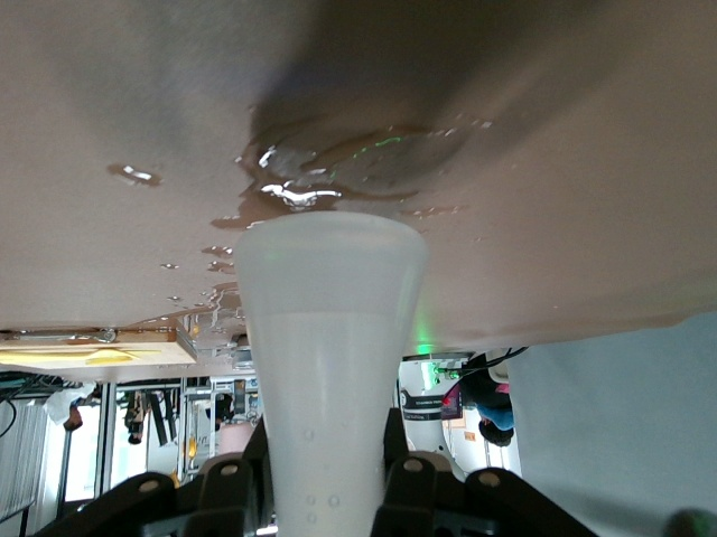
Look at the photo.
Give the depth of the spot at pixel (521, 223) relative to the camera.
0.229 meters
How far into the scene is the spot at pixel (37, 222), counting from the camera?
0.189 meters
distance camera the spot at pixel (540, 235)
0.253 meters
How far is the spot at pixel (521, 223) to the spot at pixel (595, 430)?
1.759 meters
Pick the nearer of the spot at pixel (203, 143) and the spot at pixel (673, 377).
the spot at pixel (203, 143)
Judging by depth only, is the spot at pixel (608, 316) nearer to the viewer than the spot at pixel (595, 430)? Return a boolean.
true
